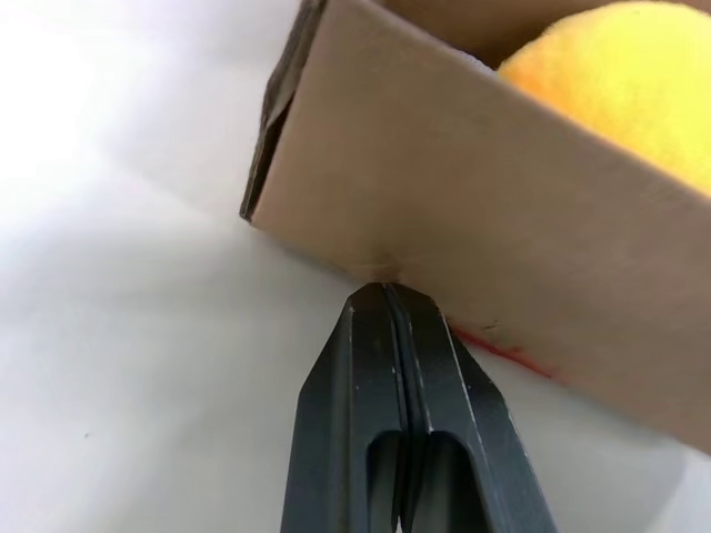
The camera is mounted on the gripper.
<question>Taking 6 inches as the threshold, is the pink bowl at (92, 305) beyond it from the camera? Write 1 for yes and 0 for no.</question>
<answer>I don't see a pink bowl.</answer>
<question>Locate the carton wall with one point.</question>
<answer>(556, 211)</answer>
